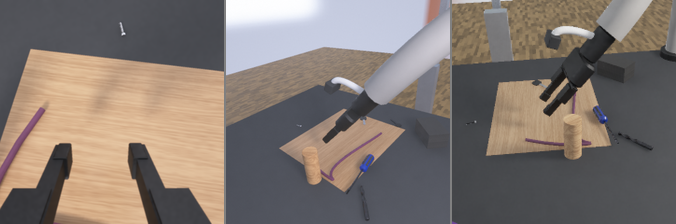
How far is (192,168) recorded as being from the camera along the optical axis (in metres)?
0.176

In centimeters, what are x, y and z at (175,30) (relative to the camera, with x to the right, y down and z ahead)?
(8.3, -10.8, 24.1)

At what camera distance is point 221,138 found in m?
0.190

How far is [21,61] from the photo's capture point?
0.202m

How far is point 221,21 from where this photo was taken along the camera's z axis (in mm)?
254

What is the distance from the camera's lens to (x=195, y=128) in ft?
0.630

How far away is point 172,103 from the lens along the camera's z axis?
0.200 meters

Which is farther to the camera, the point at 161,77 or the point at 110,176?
the point at 161,77

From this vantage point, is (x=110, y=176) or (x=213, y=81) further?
(x=213, y=81)

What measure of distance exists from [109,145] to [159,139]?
52mm

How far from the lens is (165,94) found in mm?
204

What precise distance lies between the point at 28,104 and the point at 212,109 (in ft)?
0.660

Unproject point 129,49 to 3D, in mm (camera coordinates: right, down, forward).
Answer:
(22, -79, 223)

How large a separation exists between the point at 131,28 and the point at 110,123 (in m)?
0.136

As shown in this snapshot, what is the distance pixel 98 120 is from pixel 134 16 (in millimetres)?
158

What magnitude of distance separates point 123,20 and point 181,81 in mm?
114

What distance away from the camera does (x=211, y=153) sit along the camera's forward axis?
0.184 m

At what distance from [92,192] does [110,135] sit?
5.5cm

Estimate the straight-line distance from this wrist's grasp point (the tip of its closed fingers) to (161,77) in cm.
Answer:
12.5

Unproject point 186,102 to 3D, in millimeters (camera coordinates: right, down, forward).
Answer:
(82, -11, 202)

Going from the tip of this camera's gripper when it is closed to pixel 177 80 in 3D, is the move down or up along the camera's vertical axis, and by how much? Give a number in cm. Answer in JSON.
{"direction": "up", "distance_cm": 6.9}

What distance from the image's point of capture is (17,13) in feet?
0.749

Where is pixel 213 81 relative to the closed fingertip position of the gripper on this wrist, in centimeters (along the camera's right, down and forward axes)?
(12.8, -6.7, 8.2)
